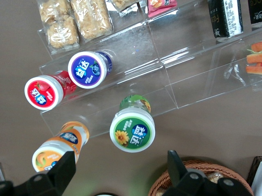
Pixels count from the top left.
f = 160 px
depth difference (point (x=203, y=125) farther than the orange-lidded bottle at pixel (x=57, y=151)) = 22.6 centimetres
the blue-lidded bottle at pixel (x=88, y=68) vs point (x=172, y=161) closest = point (x=172, y=161)
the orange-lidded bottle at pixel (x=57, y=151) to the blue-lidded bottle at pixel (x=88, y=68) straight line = 12.0 centimetres
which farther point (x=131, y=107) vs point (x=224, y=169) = point (x=224, y=169)
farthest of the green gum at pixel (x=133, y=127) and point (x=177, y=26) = point (x=177, y=26)
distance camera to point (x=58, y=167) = 11.1 centimetres
